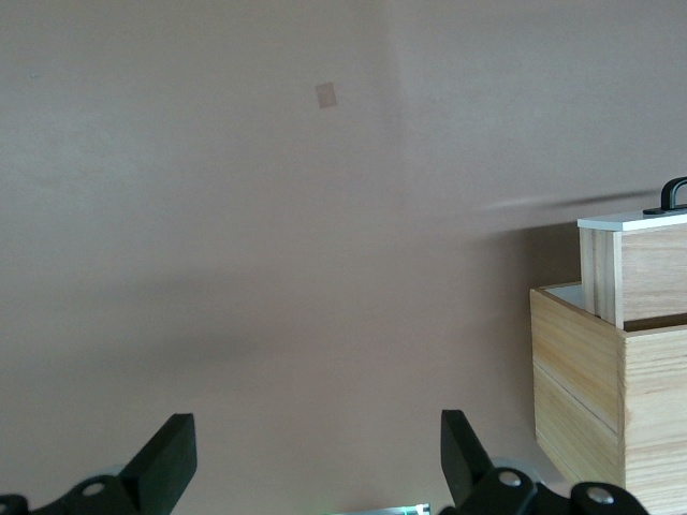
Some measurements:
Measured from the camera, the closer of the drawer near x=645, y=258 and pixel x=471, y=102 is the drawer near x=645, y=258.
Seen from the camera, pixel x=534, y=199 lies at a depth of 57.9 cm.
Measured from the camera, pixel x=555, y=337 is 55.1 cm away.
